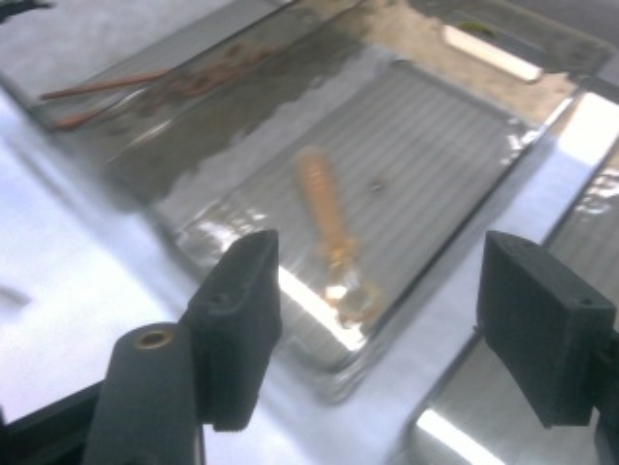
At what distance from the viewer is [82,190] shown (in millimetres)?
306

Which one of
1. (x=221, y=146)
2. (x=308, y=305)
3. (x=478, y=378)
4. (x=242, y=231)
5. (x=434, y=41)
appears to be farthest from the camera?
(x=434, y=41)

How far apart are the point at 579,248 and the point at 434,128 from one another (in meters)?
0.133

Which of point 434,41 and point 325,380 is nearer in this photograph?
point 325,380

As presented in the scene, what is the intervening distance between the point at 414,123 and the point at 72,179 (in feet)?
0.834

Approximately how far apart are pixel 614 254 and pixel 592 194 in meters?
0.047

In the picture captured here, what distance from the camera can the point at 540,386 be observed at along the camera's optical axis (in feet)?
0.240

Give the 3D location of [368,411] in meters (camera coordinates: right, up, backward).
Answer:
(0.031, -0.092, -0.214)

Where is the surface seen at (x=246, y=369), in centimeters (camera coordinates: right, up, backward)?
(-1.1, -2.3, -7.2)

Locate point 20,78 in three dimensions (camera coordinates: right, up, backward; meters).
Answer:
(-0.219, 0.117, -0.335)

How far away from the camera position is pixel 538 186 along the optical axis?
0.281m

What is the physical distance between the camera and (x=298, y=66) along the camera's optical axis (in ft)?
1.051

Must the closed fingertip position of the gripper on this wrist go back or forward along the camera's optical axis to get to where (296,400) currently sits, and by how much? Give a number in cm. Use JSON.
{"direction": "forward", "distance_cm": 10.8}

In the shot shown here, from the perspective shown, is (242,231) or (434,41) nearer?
(242,231)

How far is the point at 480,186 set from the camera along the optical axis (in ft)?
0.932

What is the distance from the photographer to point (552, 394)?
0.070 m

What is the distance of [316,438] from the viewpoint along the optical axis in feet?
0.686

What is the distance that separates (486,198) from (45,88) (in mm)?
350

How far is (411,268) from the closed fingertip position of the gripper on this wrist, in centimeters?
15.1

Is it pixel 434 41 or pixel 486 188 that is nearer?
pixel 486 188

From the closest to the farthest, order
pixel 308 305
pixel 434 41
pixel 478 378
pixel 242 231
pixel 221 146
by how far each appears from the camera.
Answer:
pixel 478 378 < pixel 308 305 < pixel 242 231 < pixel 221 146 < pixel 434 41

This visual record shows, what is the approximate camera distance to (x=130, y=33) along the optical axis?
0.376 m

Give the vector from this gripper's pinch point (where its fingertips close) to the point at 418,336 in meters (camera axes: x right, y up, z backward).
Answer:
(0.044, -0.052, -0.121)

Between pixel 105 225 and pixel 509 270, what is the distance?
0.887 feet

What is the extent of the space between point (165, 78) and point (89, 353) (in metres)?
0.160

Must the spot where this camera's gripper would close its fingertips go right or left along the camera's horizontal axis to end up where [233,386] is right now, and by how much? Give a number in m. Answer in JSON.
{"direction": "left", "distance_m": 0.030}

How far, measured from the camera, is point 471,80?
1.076 ft
